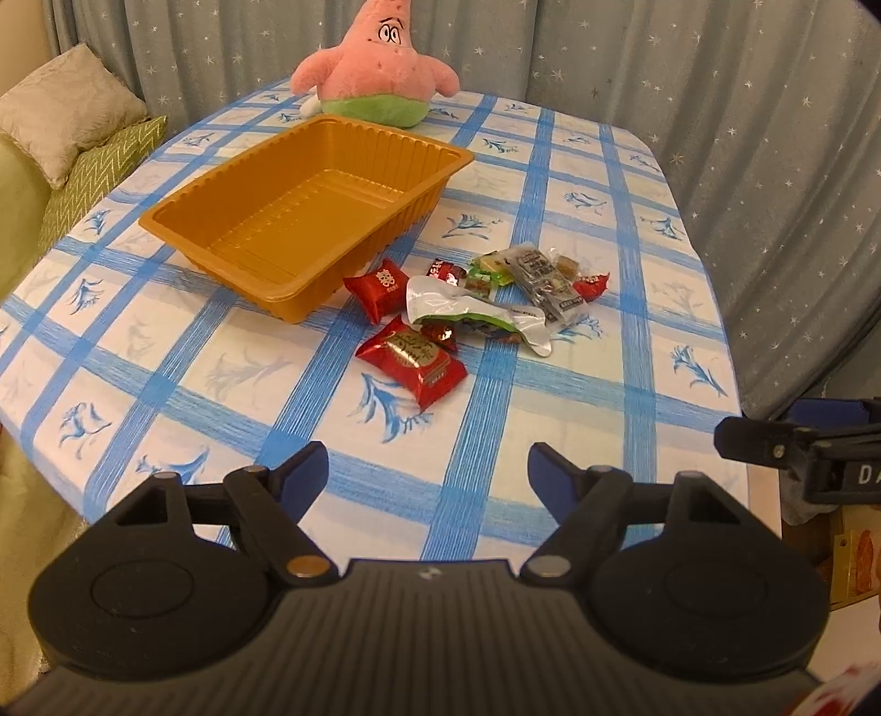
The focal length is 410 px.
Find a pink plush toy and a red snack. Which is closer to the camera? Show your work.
Pink plush toy: pixel (374, 78), depth ≈ 45.3 cm
Red snack: pixel (399, 351), depth ≈ 26.8 cm
Compare the depths: 26.8 < 45.3
Closer to the camera: red snack
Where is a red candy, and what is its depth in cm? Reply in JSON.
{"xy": [592, 287], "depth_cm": 33.7}
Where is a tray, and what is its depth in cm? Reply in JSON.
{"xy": [289, 217], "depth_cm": 40.5}
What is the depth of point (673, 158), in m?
0.749
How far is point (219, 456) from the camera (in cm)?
24.0
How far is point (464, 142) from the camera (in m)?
0.542
